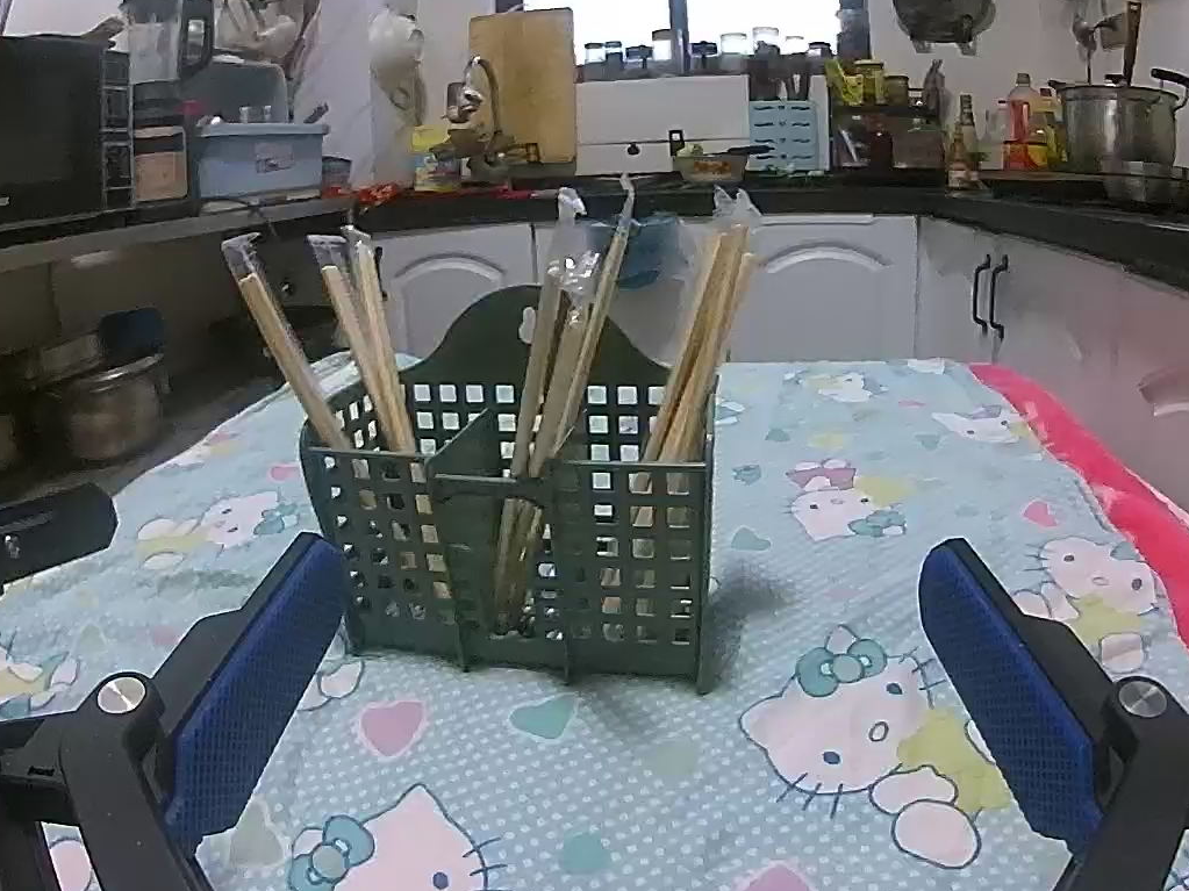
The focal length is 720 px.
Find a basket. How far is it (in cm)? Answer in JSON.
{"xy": [622, 562], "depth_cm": 27.6}
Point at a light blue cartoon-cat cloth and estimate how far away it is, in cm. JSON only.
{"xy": [770, 883], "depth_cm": 17.7}
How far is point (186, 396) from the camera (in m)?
1.196
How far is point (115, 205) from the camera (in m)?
0.856
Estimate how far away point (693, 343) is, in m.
0.309
